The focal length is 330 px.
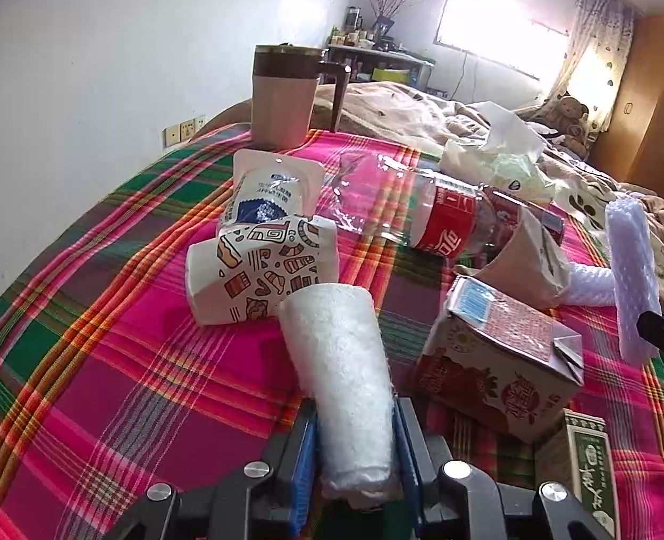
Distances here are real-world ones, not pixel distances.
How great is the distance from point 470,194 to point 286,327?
0.522 feet

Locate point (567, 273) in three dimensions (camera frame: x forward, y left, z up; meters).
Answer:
(0.199, -0.174, 0.005)

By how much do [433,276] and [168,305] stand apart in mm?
175

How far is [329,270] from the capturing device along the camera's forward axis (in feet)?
0.56

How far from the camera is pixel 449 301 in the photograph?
0.13 m

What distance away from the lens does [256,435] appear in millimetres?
123

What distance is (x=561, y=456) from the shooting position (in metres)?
0.10

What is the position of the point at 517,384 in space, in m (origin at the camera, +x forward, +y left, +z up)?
(0.117, -0.079, -0.047)

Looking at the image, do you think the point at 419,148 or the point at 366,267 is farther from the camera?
the point at 419,148

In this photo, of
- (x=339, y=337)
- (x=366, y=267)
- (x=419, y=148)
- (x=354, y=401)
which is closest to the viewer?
(x=354, y=401)

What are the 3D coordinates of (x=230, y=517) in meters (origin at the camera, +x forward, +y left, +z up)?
(0.053, 0.024, -0.052)

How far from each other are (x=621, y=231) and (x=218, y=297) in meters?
0.23

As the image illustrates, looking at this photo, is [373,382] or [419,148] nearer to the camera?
[373,382]

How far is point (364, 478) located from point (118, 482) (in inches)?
4.09

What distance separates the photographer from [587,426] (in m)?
0.11

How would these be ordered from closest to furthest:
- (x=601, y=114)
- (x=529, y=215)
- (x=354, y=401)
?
(x=354, y=401), (x=529, y=215), (x=601, y=114)

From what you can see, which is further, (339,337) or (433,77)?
(433,77)

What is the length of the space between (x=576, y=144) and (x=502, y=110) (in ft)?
7.65

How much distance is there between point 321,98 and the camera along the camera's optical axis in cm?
69.2

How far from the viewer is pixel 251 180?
0.19 m

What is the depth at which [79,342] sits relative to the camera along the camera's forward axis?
142 mm

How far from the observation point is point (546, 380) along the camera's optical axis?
0.11 metres

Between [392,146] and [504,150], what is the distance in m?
0.15
